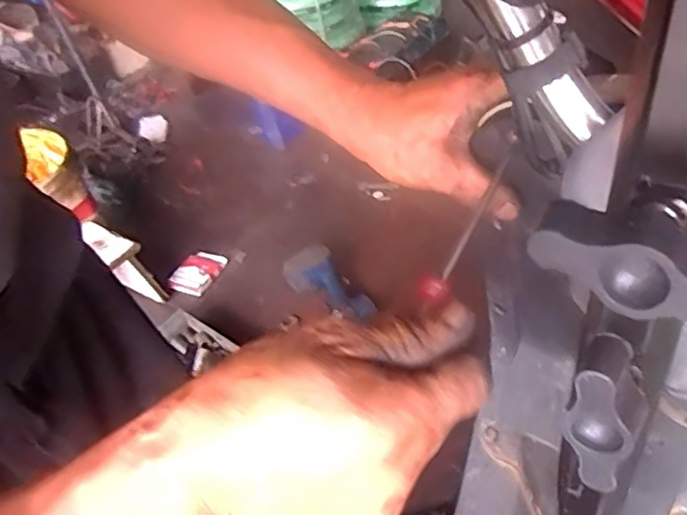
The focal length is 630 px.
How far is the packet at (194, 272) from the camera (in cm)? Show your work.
Opposite edges: (214, 253), (178, 294)
Actual size ≈ 13.6 cm
Size in pixels = sqrt((214 - 178)^2 + (294 - 253)^2) = 55 px
Distance = focal length * actual size / size in pixels = 630 * 13.6 / 55 = 155.8 cm
